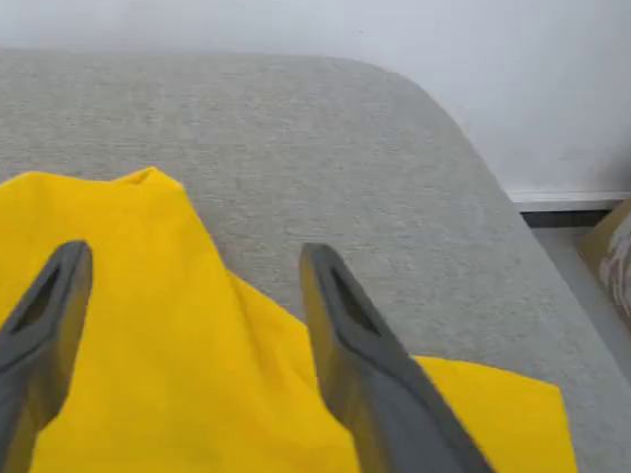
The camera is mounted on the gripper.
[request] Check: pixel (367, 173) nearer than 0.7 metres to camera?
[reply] yes
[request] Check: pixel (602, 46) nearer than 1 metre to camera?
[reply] yes
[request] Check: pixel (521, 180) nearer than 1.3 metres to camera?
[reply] yes
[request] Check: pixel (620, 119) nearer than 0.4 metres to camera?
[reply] no
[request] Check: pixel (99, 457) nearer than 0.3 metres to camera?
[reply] yes
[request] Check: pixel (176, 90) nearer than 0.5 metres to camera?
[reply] yes
